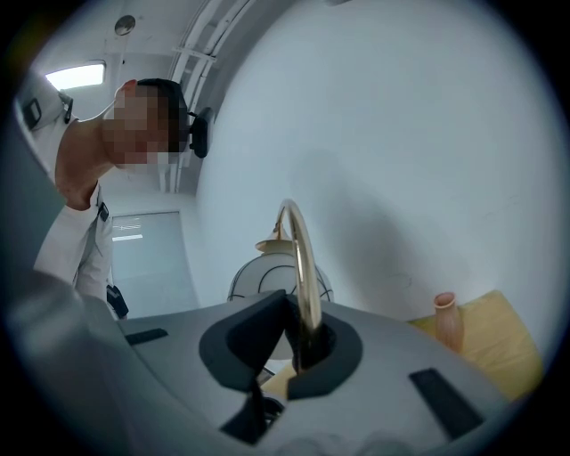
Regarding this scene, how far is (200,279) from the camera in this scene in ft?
5.23

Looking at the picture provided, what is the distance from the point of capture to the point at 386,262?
0.30 metres

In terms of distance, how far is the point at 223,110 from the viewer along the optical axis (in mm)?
989

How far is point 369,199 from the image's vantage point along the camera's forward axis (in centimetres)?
32.5

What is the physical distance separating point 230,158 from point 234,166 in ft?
0.39

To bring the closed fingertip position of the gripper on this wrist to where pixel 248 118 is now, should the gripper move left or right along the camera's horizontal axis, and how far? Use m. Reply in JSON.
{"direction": "left", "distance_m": 0.233}

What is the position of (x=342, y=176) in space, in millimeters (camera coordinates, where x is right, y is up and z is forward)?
(166, 144, 370)

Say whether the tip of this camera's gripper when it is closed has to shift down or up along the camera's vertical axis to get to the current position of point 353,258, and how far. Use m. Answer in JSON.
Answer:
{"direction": "down", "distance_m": 0.047}

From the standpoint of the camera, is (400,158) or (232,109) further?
(232,109)

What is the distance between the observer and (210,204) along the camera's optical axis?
4.254ft

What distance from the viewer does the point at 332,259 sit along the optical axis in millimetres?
421

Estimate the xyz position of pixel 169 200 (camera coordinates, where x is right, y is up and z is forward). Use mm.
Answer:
(-1852, 389, 1720)

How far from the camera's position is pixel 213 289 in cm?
161.4

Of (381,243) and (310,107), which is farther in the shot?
(310,107)

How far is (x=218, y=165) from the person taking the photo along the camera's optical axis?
1065mm

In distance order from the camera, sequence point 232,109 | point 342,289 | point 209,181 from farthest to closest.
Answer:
point 209,181, point 232,109, point 342,289

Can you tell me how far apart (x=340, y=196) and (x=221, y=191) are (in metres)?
0.99

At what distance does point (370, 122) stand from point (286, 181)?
0.35m

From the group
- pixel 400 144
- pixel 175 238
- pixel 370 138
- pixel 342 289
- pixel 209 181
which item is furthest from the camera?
pixel 175 238

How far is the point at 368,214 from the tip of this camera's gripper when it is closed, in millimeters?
331

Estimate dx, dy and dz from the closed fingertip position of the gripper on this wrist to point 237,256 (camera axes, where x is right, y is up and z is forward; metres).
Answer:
(-0.349, -0.169, 0.821)

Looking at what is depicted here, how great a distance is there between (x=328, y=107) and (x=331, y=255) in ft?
1.64

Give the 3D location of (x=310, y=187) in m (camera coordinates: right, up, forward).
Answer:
(0.083, 0.132, 0.454)

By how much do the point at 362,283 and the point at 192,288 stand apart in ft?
6.72

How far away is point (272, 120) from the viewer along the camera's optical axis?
1.797 ft

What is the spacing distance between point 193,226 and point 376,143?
2259mm

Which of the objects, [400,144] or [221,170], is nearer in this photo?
[400,144]
